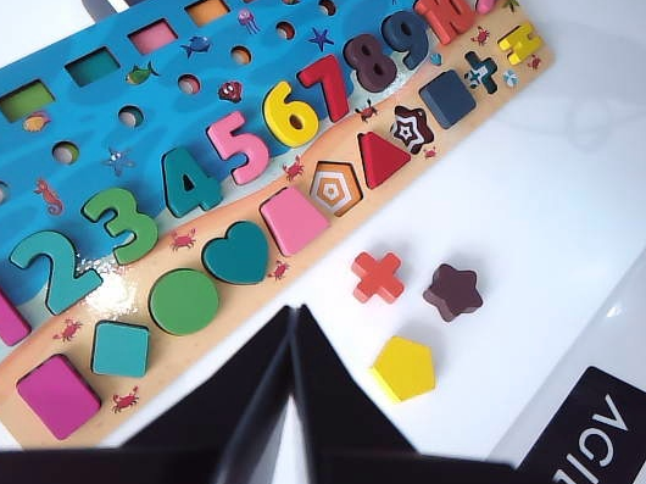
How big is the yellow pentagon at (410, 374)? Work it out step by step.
Physical size ≈ 3.2 cm
Endpoints: (387, 342), (424, 392)
Size in pixels = √((424 − 387)² + (392 − 342)²) = 62 px
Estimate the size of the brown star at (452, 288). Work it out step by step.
Physical size ≈ 3.1 cm
Endpoints: (436, 271), (473, 311)
Size in pixels = √((473 − 436)² + (311 − 271)²) = 54 px
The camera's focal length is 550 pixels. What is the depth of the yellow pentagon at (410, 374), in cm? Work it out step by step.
Depth = focal length × physical size / size in pixels = 550 × 3.2 / 62 = 28.4 cm
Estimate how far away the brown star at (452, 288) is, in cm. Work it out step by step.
Depth = focal length × physical size / size in pixels = 550 × 3.1 / 54 = 31.6 cm
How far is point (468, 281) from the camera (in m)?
0.329
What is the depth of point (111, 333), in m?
0.270
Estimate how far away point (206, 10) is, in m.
0.331
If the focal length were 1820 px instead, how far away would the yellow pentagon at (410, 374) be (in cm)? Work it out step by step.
Depth = focal length × physical size / size in pixels = 1820 × 3.2 / 62 = 93.9 cm
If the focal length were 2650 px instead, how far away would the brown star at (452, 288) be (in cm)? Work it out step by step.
Depth = focal length × physical size / size in pixels = 2650 × 3.1 / 54 = 152.1 cm
